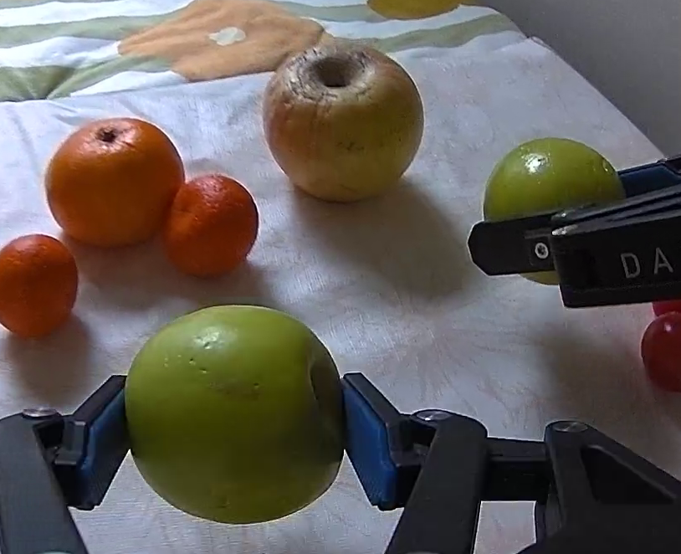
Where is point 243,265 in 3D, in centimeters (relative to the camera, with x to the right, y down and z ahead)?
(-3.9, -0.4, 24.9)

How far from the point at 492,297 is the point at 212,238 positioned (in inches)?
4.65

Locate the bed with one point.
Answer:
(418, 303)

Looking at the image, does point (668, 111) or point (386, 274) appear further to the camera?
point (668, 111)

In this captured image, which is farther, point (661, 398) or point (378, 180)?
point (378, 180)

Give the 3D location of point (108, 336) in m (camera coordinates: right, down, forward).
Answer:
(-0.083, 0.022, 0.213)

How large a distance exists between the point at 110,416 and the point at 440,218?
20.3 centimetres

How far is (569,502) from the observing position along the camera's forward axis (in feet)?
0.265

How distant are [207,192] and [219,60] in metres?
0.579

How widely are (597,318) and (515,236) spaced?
0.093 m

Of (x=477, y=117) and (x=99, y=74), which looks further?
(x=99, y=74)

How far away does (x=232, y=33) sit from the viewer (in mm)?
803

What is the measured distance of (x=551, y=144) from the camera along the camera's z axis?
0.212m

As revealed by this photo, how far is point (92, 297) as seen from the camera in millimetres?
225

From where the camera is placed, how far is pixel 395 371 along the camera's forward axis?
0.733 ft

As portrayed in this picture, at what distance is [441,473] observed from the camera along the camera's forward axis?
90 millimetres

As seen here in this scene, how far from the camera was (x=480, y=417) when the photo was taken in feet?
0.705

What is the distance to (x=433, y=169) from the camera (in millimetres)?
316
